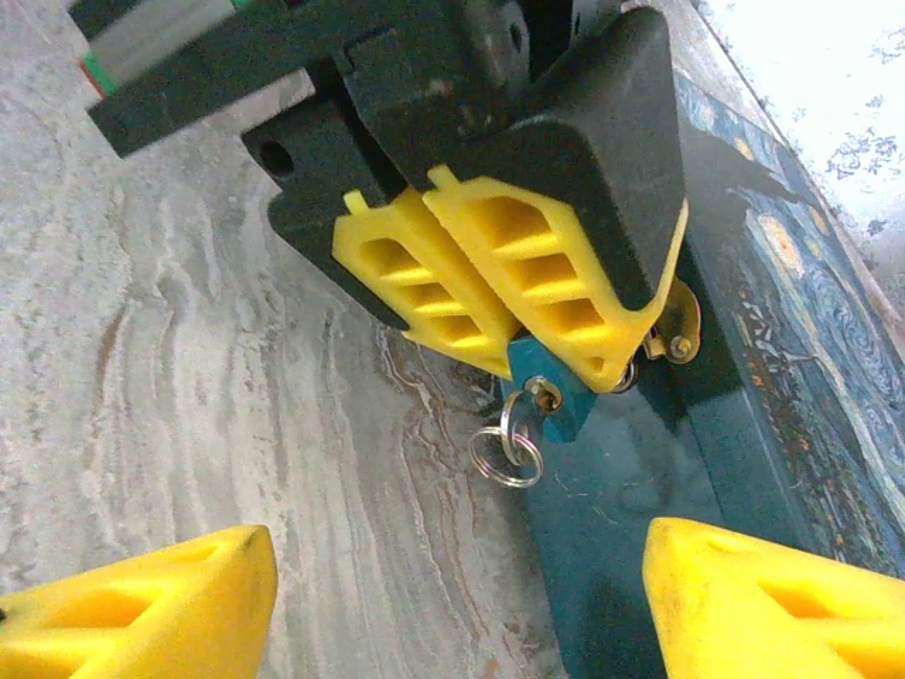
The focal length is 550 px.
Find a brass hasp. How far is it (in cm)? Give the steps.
Location: (682, 323)
Edge pixels: (666, 357), (695, 297)
Size in the image = √((695 − 666)² + (357 − 297)²) = 67 px
Real size ≈ 1.5 cm
Distance = focal length × real size / size in the image = 550 × 1.5 / 67 = 12.3 cm
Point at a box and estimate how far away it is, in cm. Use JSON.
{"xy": [792, 326], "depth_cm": 14.9}
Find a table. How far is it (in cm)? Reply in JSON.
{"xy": [184, 352], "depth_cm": 14.2}
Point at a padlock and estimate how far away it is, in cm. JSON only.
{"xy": [545, 402], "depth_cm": 11.7}
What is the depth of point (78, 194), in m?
0.145
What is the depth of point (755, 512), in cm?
11.3
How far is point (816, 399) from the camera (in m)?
0.138
